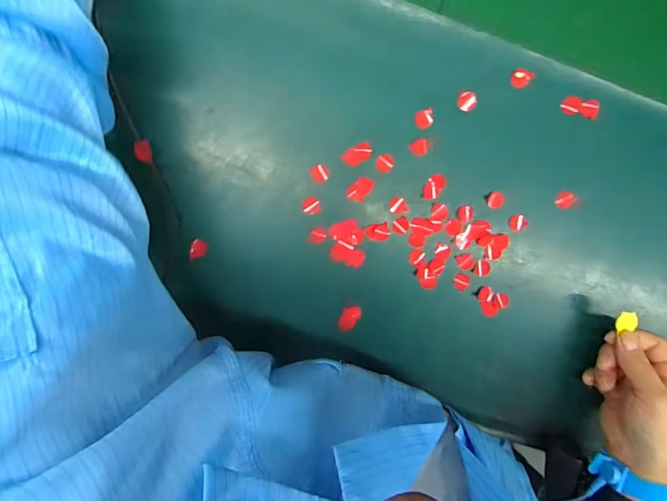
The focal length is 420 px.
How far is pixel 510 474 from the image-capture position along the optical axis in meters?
0.329

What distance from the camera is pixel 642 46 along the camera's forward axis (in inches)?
16.34

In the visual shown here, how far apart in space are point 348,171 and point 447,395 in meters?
0.241

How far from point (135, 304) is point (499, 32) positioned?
42.5cm

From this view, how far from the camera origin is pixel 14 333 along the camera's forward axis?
183mm

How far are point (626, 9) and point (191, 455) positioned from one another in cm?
53.4

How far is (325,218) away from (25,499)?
0.290 m

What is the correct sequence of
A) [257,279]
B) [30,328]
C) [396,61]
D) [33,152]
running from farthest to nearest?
[257,279] → [396,61] → [33,152] → [30,328]

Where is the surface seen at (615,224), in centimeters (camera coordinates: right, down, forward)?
(27.5, -2.5, 40.5)

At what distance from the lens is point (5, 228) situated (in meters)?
0.204

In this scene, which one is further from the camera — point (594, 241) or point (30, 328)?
point (594, 241)

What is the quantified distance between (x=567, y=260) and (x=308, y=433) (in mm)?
308

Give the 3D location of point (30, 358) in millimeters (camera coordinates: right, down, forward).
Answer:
(-127, 45, 178)

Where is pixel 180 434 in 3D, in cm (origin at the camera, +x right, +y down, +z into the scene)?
(-7.3, 8.8, 20.1)

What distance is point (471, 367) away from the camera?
0.421 m

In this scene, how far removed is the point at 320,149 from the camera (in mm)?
383

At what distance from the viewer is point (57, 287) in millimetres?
204

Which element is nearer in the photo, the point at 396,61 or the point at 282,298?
the point at 396,61

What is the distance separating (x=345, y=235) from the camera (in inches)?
15.60

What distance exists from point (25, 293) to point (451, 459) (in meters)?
0.297

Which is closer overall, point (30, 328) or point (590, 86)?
point (30, 328)

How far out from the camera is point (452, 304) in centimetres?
41.2

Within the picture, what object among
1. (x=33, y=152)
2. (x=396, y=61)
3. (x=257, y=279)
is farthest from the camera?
(x=257, y=279)
